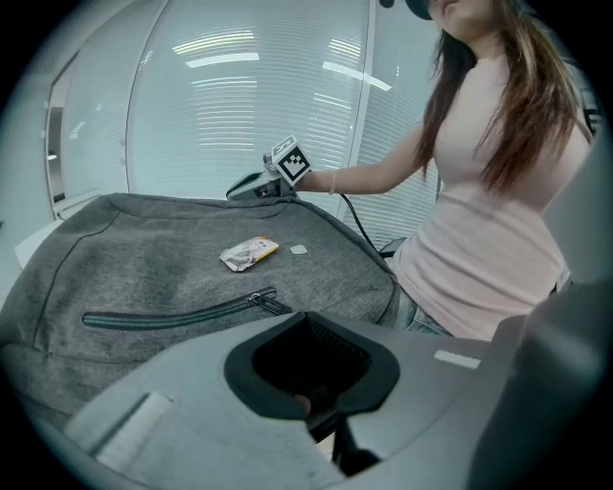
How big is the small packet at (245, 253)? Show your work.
Physical size ≈ 6.4 cm
Edges: (225, 264), (272, 241)
Size in the image = √((272 − 225)² + (264 − 241)²) = 52 px
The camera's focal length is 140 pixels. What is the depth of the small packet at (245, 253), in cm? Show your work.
Depth = focal length × physical size ÷ size in the image = 140 × 6.4 ÷ 52 = 17.2 cm
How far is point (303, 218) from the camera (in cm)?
26.3
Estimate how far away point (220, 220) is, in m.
0.218
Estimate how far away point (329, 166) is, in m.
0.565
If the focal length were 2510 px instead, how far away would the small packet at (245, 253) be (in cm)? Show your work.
Depth = focal length × physical size ÷ size in the image = 2510 × 6.4 ÷ 52 = 308.9 cm
